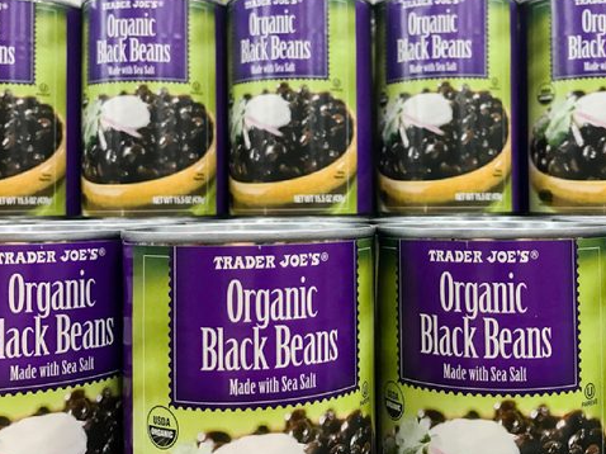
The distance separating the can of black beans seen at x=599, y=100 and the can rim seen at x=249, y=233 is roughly 7.5in.
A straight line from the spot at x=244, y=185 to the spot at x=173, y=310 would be 5.2in long.
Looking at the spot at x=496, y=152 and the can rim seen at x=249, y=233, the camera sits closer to the can rim seen at x=249, y=233.
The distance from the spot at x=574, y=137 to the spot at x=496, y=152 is 1.4in.
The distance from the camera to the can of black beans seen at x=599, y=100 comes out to 19.8in.
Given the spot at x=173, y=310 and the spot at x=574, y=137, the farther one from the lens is the spot at x=574, y=137.
